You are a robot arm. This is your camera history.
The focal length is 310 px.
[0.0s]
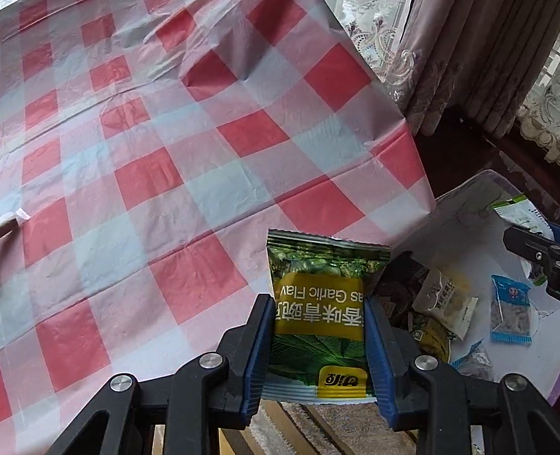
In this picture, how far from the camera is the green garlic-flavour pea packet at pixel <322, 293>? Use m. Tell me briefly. It's 0.116 m away.
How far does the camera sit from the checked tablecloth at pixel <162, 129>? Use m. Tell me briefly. Looks like 0.295 m.
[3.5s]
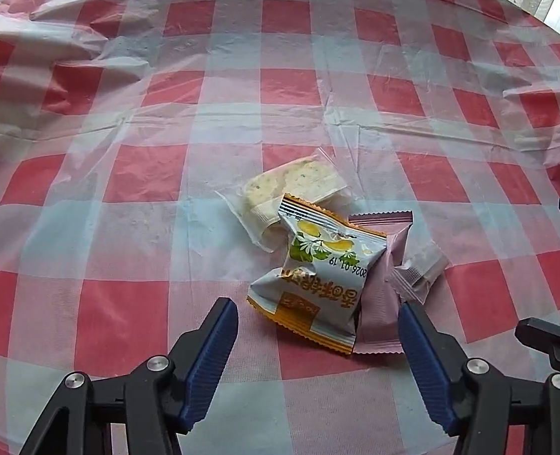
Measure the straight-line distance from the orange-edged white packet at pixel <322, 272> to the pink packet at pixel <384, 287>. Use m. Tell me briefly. 0.035 m or so.
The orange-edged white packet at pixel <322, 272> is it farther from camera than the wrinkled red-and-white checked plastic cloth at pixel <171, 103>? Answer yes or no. no
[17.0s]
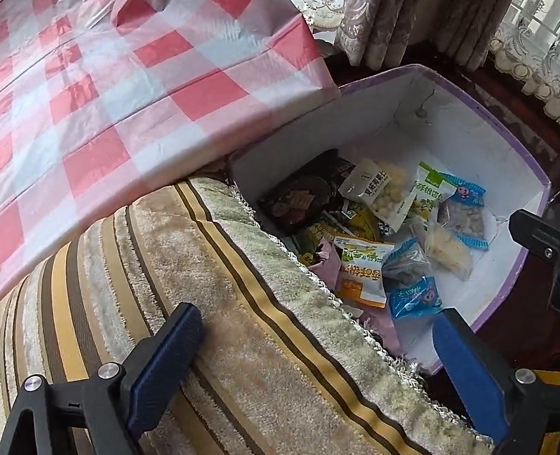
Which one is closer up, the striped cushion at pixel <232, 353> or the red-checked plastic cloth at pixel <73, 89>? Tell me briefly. The nearer one is the striped cushion.
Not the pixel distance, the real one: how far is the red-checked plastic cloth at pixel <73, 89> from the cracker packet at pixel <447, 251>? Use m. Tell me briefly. Best guess: 0.462 m.
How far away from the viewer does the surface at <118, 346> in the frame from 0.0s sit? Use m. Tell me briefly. About 0.176 m.
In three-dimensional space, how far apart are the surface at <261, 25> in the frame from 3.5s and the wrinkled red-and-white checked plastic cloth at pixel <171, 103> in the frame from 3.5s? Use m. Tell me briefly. Around 0.142 m.
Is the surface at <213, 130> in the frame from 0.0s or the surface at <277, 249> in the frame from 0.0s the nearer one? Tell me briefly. That would be the surface at <277, 249> in the frame from 0.0s.
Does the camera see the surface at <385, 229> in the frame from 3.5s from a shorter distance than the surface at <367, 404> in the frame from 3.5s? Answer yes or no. no
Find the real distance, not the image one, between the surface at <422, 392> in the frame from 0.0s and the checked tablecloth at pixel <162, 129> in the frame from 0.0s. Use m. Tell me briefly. The distance is about 0.314 m.
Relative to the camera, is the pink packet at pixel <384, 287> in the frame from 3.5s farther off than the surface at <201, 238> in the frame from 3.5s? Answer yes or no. no
